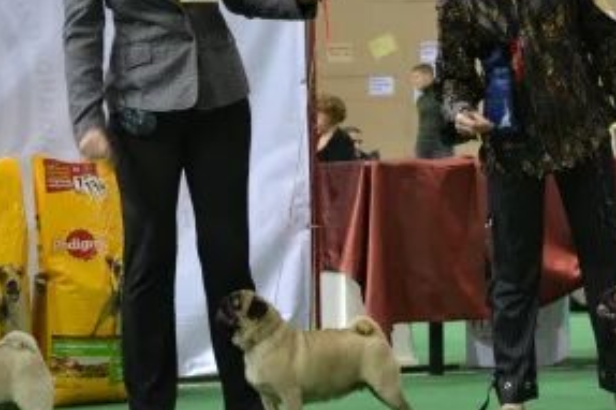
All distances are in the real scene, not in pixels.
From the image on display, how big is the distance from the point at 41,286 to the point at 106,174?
391mm

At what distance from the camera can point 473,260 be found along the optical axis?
6.95m

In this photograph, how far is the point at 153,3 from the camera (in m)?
5.24

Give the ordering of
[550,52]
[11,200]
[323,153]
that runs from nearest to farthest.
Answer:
1. [550,52]
2. [11,200]
3. [323,153]

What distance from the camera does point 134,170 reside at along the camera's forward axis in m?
5.27

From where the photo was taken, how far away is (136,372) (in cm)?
533

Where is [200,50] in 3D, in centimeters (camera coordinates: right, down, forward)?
(-25, -37, 522)

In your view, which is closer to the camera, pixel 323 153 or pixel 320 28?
pixel 323 153

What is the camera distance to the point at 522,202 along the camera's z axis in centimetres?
513

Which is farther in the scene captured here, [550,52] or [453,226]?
[453,226]

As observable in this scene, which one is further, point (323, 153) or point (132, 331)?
point (323, 153)

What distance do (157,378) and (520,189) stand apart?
39.2 inches

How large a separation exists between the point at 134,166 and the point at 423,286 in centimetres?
186

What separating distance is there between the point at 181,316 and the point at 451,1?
204cm

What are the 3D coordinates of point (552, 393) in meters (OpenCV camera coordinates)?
(0.71, 0.54, 6.30)

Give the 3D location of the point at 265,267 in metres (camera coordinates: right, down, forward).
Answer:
(-0.13, 0.19, 6.85)

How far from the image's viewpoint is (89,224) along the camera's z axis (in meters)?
6.47

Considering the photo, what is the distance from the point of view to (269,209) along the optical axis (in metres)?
6.85

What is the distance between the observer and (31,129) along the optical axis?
6.75m

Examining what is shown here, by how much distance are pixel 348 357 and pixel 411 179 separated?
1.89 metres

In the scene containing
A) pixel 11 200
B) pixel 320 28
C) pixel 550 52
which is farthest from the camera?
pixel 320 28

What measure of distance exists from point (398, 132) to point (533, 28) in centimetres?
1379

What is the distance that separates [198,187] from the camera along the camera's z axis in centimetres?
531
